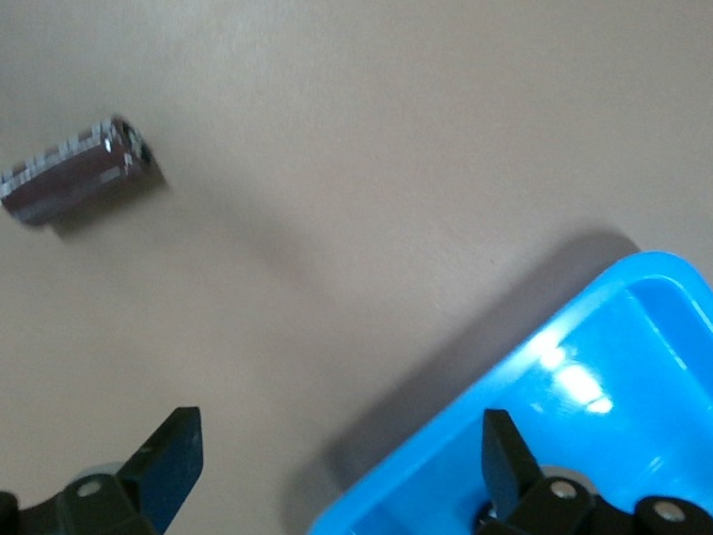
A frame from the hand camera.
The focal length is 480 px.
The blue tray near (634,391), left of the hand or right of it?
Right.
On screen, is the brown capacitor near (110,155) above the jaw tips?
Yes.
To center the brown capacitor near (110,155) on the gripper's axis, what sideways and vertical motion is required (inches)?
Left 4.3 in / up 4.0 in.
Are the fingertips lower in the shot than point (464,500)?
No.
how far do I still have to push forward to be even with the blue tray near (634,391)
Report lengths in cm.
12.1 cm.
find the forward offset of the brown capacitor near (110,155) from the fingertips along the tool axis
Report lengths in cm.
6.2 cm.
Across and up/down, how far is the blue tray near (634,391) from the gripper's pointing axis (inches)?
Right 6.7 in / down 1.2 in.
